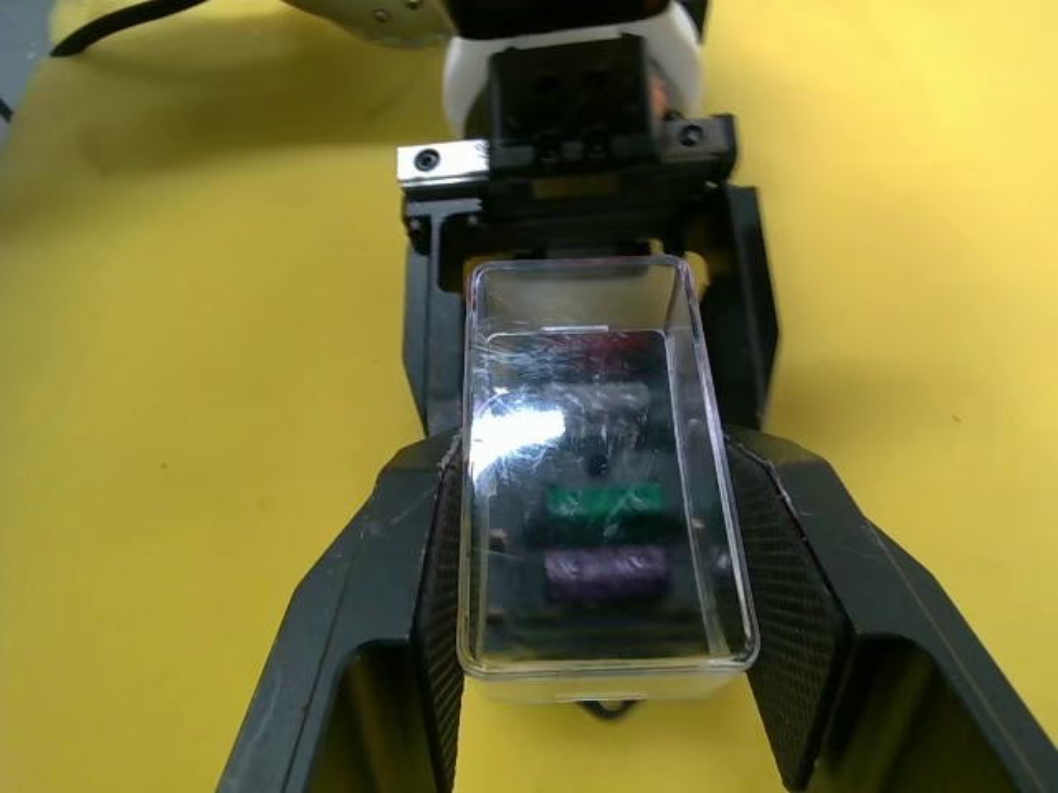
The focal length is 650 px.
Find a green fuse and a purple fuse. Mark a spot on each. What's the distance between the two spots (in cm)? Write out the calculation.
Green fuse: at (640, 499), depth ≈ 8.6 cm
Purple fuse: at (625, 570), depth ≈ 8.1 cm
Gap in the image plane ≈ 0.8 cm
Depth gap = 8.6 - 8.1 = 0.5 cm
Total distance = √(gap in the image plane² + depth gap²) = √(0.8² + 0.5²) = 0.9 cm
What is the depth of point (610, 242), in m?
0.146
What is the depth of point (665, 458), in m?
0.090
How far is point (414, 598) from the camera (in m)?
0.061
